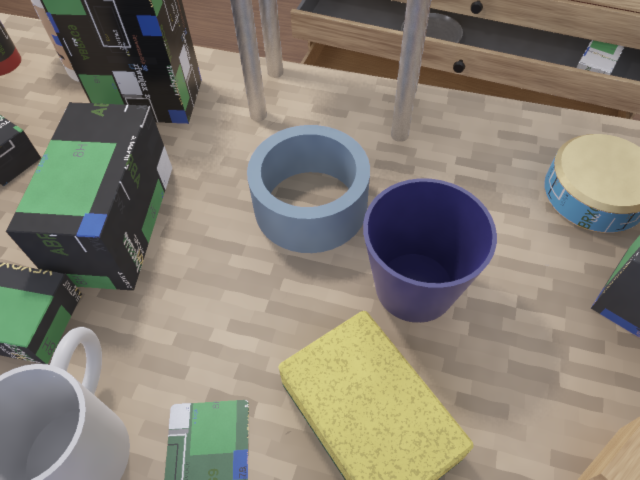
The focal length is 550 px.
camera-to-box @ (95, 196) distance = 39 centimetres
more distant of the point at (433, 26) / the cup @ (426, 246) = The point at (433, 26)
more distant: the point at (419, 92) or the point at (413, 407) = The point at (419, 92)
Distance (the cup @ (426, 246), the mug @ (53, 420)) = 30 centimetres
